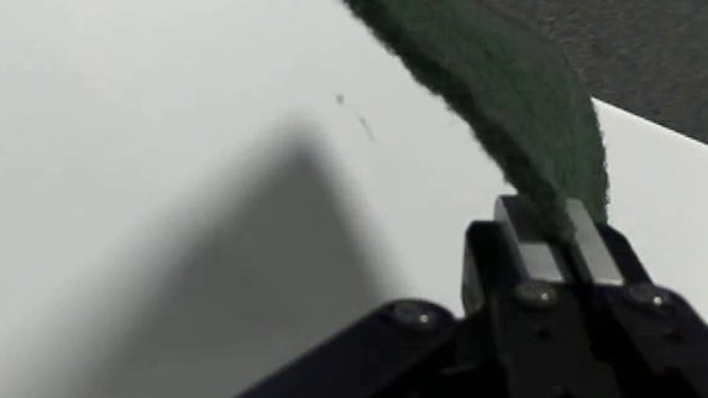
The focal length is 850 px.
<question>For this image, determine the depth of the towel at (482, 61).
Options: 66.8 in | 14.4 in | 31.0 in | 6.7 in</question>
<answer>6.7 in</answer>
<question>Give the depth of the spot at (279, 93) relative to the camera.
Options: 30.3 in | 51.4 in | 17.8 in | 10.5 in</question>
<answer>10.5 in</answer>
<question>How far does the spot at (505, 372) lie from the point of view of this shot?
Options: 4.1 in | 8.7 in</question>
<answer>4.1 in</answer>
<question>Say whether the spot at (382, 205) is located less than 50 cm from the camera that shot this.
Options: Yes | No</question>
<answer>Yes</answer>
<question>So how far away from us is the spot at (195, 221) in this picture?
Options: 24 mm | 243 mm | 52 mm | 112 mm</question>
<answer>243 mm</answer>
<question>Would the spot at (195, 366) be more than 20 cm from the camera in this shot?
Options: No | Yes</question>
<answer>Yes</answer>
